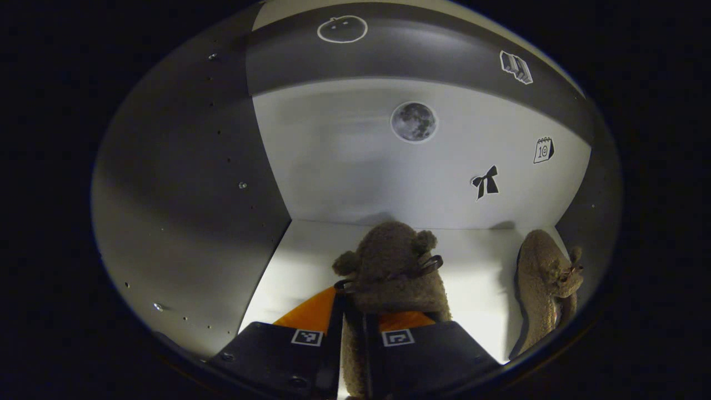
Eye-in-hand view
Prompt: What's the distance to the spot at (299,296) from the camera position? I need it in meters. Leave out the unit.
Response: 0.162

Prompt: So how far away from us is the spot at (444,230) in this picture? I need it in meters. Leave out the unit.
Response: 0.222

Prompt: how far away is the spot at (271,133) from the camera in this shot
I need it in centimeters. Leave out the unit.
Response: 16.2

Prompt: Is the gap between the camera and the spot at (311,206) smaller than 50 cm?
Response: yes

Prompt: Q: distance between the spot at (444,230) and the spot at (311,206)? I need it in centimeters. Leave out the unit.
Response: 18.5

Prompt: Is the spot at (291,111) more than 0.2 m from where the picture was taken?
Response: no

